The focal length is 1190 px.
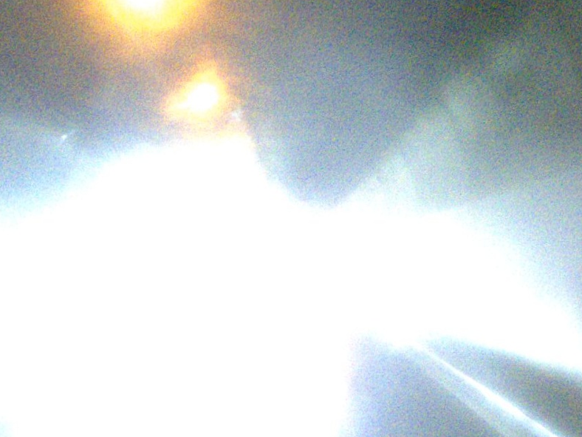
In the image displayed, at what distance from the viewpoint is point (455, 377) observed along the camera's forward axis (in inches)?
591

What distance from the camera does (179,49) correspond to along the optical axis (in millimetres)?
20602

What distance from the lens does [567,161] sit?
15.8m

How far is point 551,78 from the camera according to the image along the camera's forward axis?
15753mm

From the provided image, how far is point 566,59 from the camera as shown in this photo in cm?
1489

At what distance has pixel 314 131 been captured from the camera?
34.1m

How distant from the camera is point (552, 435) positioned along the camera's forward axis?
9524mm

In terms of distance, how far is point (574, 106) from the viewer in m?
15.3
